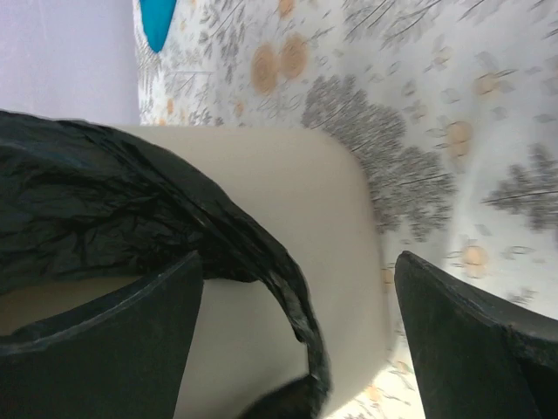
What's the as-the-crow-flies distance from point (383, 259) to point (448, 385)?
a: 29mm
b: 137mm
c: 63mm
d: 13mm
b
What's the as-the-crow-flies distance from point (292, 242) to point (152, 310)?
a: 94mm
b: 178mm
a
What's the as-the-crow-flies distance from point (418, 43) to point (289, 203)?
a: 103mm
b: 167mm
a
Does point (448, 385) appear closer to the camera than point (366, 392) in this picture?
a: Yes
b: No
a
